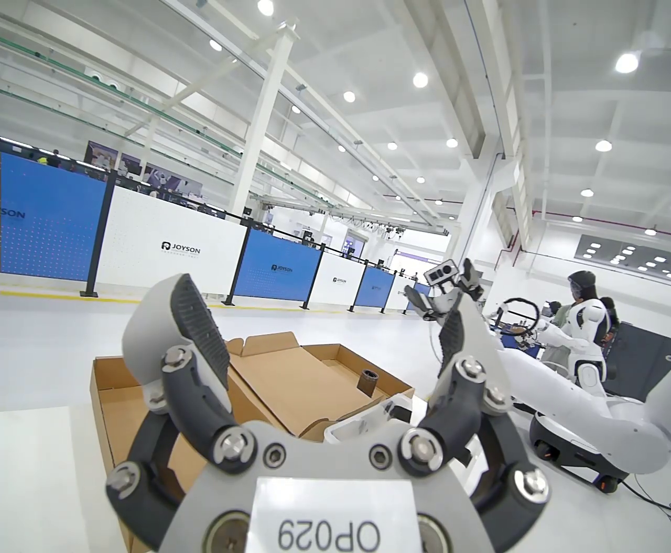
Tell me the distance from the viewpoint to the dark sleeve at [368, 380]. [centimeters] I'd estimate 72.6 centimeters.
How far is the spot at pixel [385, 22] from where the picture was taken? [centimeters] About 324.5 centimeters from the camera.
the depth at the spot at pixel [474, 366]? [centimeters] 8.1 centimeters.
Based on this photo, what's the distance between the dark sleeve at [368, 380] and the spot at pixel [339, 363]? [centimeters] They're about 22.5 centimeters apart.
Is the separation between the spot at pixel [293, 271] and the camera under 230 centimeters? No.
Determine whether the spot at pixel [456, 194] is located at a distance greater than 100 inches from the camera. Yes.
